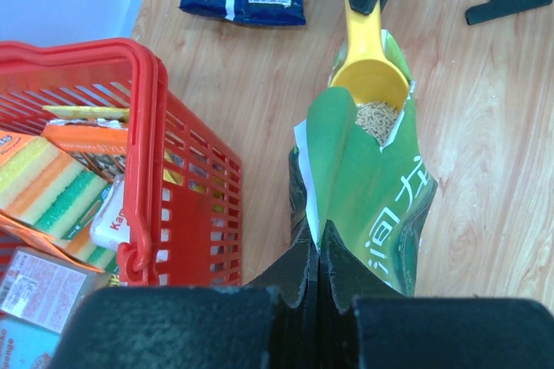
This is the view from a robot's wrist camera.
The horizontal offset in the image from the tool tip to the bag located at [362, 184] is 2 cm to the right.
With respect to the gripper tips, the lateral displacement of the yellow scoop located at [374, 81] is 4 cm to the right.
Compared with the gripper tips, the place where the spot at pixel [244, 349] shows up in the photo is lower.
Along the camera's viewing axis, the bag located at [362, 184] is 18 cm out.
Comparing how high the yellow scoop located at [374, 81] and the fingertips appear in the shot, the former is higher.
